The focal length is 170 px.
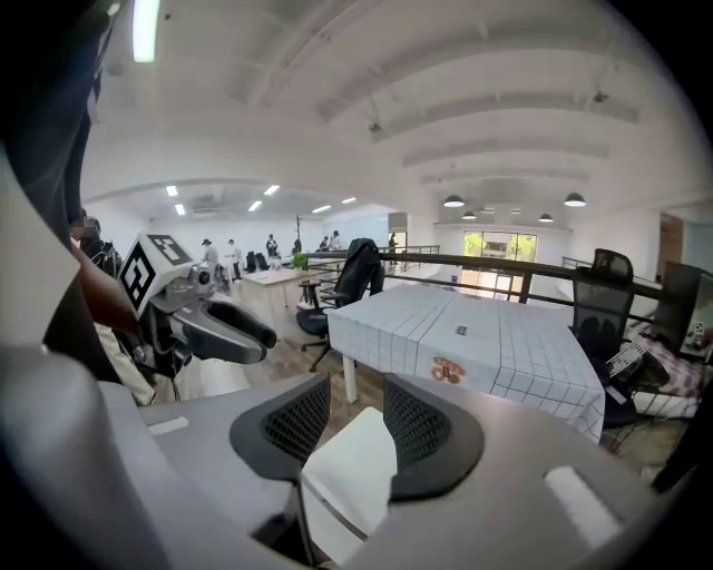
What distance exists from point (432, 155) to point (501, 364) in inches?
192.26

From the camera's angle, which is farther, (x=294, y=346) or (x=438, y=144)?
(x=438, y=144)

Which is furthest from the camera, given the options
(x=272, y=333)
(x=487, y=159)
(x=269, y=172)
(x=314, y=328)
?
(x=487, y=159)

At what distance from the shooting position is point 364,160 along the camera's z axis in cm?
323.8

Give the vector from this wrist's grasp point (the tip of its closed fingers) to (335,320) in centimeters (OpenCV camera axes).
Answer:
(-11.2, 11.8, 81.4)

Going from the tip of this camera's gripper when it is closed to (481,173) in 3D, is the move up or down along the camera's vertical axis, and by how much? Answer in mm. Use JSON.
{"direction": "up", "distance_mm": 3258}

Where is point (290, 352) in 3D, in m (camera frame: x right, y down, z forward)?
(-0.740, 0.696, 1.723)

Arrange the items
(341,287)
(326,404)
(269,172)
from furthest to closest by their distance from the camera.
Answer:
1. (269,172)
2. (341,287)
3. (326,404)

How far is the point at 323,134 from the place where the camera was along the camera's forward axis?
2422mm

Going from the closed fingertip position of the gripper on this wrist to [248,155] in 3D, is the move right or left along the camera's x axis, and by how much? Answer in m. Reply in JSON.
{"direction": "left", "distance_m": 1.514}

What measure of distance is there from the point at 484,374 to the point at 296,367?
1.516 m

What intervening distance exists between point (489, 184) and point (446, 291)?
5.216m

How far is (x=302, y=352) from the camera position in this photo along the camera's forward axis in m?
1.722

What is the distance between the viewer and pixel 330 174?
2785 mm

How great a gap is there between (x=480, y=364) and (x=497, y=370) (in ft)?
0.187

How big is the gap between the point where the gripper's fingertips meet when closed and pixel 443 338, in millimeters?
614

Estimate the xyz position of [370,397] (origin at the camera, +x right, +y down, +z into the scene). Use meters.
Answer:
(0.098, 0.807, 1.120)

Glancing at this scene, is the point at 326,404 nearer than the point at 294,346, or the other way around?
the point at 326,404

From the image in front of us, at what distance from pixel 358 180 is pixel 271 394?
13.143 feet

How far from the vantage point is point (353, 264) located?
4.982 ft

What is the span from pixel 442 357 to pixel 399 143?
451.2 cm

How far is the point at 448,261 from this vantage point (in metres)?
1.258

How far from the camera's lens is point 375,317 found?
818mm

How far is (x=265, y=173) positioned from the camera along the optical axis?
2.001m

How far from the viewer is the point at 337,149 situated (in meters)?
2.712

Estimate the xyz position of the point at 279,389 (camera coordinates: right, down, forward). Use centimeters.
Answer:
(-3.9, 4.9, 7.2)

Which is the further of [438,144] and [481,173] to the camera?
[481,173]
